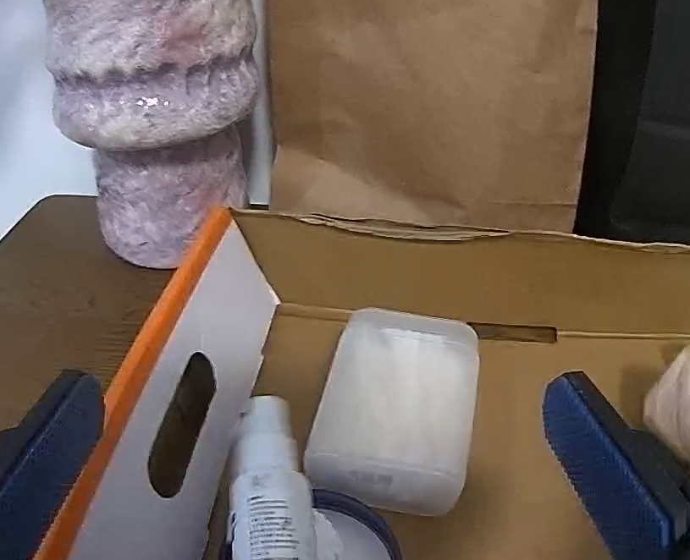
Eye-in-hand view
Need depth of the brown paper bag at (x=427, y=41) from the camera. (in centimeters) 27.0
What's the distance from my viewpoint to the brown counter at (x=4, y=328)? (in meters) 0.273
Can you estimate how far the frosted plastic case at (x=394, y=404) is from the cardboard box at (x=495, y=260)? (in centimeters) 10.2
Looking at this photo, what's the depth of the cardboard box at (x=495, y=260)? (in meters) 0.263
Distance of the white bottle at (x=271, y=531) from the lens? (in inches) 6.0
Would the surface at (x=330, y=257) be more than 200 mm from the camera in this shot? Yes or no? Yes.
